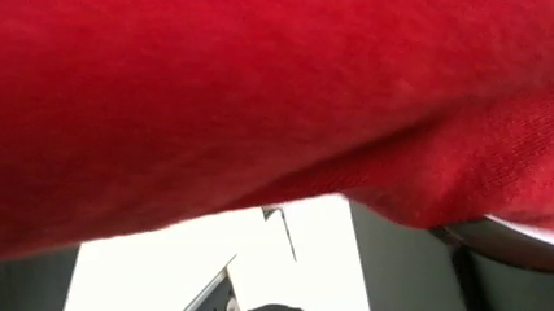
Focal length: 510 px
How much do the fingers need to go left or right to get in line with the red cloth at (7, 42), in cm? left: 1.6 centimeters
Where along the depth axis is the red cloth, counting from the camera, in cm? 4.8 centimeters
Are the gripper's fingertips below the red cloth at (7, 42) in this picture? yes
